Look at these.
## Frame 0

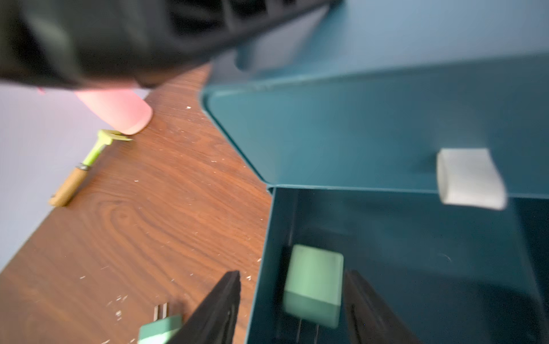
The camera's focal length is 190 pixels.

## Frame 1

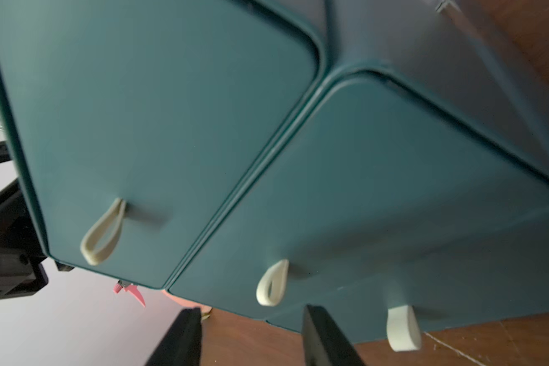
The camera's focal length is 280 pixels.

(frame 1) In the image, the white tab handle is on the left.
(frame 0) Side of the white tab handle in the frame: right.
